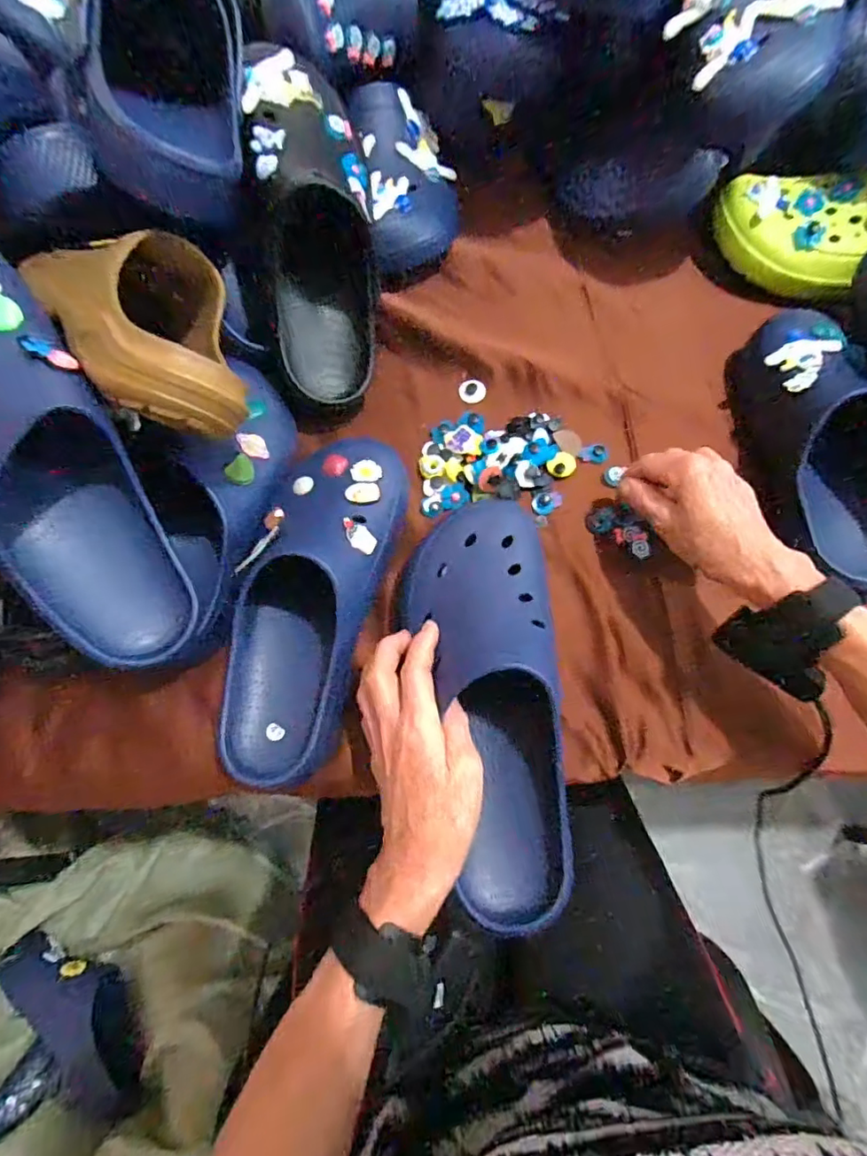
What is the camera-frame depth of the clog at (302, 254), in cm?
47.1
